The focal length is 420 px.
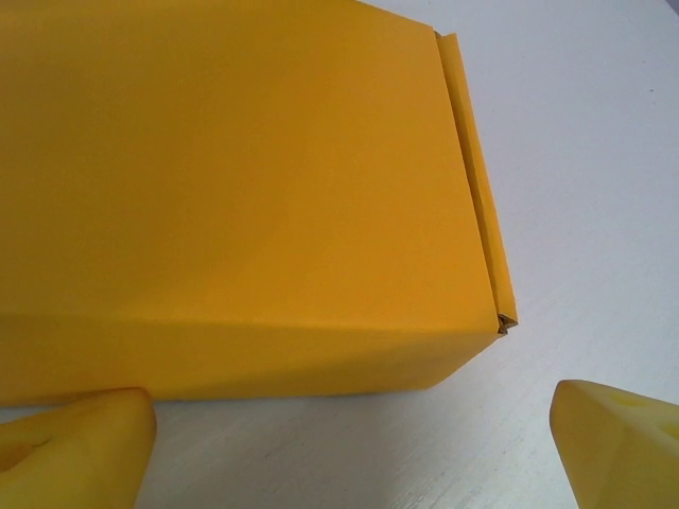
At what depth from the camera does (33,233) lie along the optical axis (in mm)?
67

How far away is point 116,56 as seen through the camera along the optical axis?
86 mm

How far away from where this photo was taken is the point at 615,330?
18.1cm

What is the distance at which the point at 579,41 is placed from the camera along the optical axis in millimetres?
285

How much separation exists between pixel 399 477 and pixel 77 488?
8.1cm

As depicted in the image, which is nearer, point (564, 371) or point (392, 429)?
point (392, 429)

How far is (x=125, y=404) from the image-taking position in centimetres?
8.4

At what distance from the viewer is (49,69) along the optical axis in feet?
0.260

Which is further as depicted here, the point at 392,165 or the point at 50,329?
the point at 392,165

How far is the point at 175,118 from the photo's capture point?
0.085 m

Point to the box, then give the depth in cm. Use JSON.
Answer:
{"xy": [233, 191], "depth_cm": 8.3}

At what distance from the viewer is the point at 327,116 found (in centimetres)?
10.1

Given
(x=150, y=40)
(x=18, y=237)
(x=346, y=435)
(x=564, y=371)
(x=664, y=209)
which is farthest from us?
(x=664, y=209)

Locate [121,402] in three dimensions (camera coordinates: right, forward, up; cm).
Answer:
(-4.4, 8.4, -3.0)

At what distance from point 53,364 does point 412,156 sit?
90 millimetres

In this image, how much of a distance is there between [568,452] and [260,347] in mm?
68

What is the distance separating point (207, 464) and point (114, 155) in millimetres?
73

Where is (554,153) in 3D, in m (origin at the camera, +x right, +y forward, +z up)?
(0.114, 0.215, 0.053)
